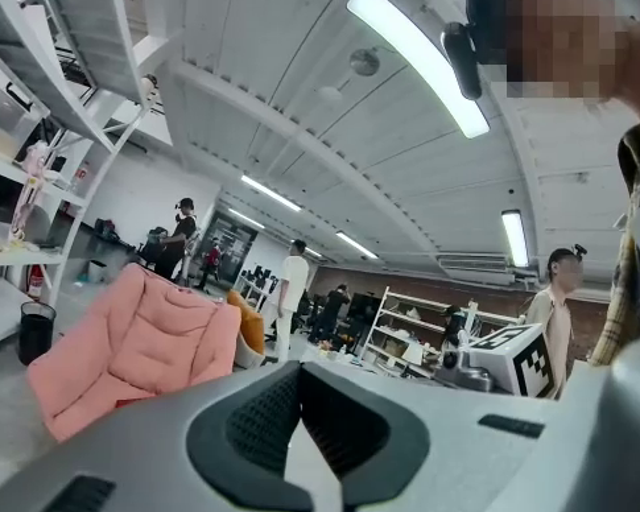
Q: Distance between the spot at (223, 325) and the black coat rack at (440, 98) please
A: There isn't a black coat rack in this view.
Q: what is distance of the spot at (416, 181) to the camera
A: 2.40 meters
Q: distance from the spot at (207, 211) to the pink chair at (137, 343)?
A: 4.58 meters
